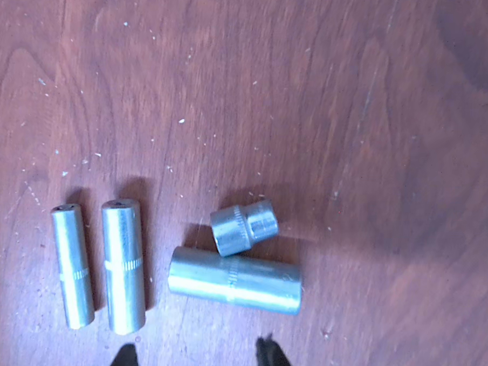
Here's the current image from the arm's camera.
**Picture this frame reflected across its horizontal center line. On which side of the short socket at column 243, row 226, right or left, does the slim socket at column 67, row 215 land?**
Left

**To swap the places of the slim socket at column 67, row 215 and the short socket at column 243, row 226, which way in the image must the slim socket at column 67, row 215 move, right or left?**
Right

